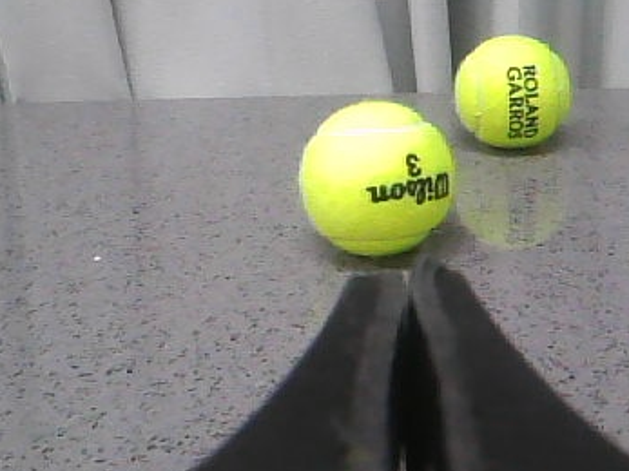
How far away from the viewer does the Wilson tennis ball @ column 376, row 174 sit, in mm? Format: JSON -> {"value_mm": 363}
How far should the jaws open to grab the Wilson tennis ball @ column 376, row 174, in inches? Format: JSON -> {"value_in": 2.6}
